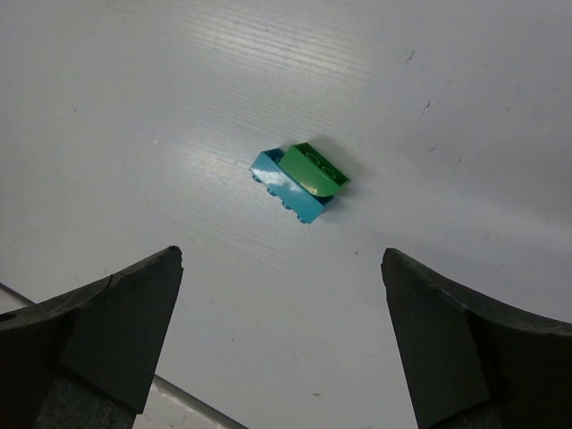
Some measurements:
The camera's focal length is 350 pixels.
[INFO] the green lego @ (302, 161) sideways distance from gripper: 0.011 m right
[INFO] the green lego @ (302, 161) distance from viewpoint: 0.253 m
